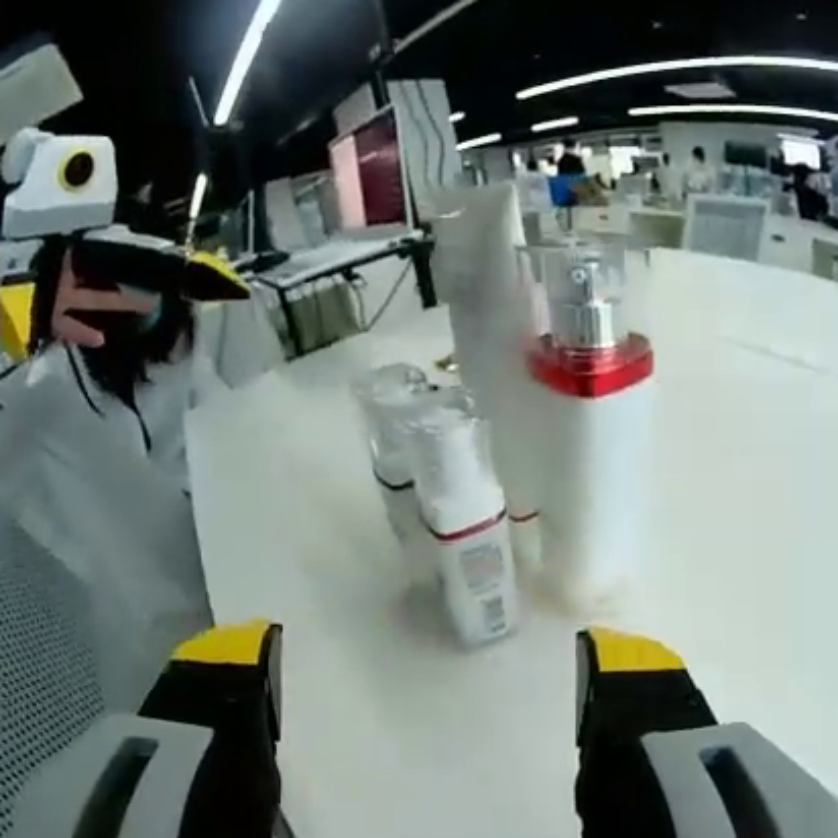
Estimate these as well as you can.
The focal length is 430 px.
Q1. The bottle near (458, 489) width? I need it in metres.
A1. Somewhere near 0.026 m.

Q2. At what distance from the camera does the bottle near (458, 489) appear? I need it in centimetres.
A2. It's roughly 13.6 cm from the lens.

